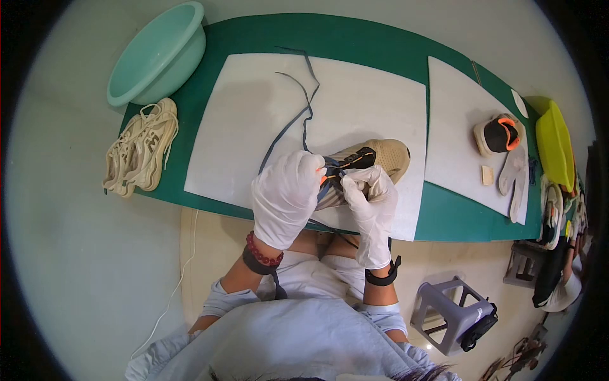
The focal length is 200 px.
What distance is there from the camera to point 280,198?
9.05 inches

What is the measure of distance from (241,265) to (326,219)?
177 millimetres

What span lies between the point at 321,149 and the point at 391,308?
1.134 feet

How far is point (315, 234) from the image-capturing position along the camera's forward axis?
0.601 m

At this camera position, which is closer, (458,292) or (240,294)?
(240,294)

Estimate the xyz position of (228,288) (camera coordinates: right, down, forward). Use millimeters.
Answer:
(-135, 179, 300)

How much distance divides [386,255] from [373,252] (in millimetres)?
24

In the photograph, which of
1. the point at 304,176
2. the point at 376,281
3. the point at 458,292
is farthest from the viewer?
the point at 458,292

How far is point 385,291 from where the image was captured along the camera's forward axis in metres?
0.292

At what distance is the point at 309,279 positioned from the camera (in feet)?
1.540

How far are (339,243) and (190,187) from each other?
432 millimetres

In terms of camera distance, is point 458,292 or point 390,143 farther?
point 458,292

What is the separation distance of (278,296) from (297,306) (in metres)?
0.143

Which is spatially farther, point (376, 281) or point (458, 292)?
point (458, 292)

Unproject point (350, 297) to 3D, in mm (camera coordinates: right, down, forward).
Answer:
(116, 270, 423)

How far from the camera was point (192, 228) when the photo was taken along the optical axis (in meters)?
1.098

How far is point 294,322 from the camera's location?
236 millimetres

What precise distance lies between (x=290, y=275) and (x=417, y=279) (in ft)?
3.180

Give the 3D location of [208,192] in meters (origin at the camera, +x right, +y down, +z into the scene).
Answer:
(-0.203, 0.007, 0.380)

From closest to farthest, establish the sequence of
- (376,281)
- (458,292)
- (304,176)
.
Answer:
(304,176) → (376,281) → (458,292)

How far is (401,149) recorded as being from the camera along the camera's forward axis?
0.965 ft

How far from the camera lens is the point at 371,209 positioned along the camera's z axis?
0.257m

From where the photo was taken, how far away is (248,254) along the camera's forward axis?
283 mm
